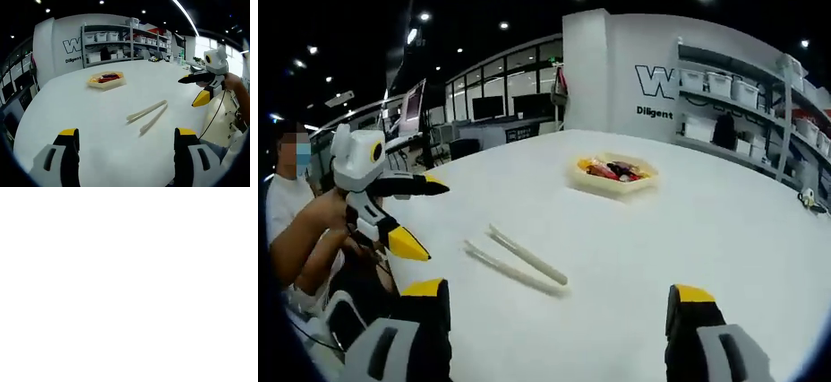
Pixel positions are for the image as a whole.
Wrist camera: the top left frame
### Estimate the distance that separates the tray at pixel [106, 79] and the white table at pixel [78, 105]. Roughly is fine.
That's roughly 18cm.

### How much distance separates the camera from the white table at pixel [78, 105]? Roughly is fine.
26cm or so.

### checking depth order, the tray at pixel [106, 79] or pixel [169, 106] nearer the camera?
I'd say pixel [169, 106].

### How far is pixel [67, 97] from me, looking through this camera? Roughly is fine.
Somewhere near 31cm.

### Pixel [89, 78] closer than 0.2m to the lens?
No.

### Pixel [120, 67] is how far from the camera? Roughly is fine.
Its depth is about 83cm.

